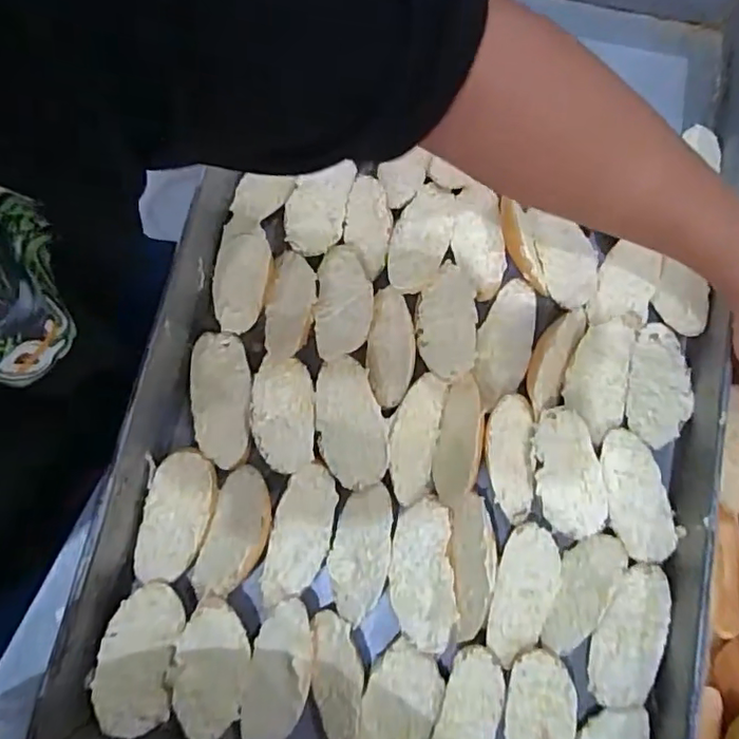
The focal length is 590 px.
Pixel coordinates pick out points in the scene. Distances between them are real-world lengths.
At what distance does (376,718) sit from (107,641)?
0.17 m

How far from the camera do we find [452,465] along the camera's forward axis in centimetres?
39.8

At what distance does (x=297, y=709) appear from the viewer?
389mm

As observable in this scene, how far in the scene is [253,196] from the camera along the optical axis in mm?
445

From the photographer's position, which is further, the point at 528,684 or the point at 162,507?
the point at 162,507

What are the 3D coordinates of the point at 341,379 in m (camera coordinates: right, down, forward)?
(-0.016, 0.006, 0.416)

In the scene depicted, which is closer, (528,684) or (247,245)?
(528,684)

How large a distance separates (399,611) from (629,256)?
0.29 metres

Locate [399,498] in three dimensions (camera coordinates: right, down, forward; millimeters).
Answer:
(23, 86, 401)

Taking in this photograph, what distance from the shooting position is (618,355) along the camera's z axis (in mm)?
393

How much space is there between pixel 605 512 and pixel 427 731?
17.7 cm

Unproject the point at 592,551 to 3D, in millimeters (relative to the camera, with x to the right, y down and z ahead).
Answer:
(149, 120, 380)

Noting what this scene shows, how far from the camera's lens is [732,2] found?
1.340ft

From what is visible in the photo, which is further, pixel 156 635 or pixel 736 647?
pixel 156 635

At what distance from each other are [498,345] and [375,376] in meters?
0.09

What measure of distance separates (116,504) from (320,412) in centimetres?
13.4

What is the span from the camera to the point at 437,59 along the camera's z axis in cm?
25.9

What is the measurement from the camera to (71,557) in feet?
1.46

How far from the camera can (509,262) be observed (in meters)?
0.42

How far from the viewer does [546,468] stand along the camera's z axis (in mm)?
390

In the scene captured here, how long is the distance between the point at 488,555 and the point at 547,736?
0.11 m
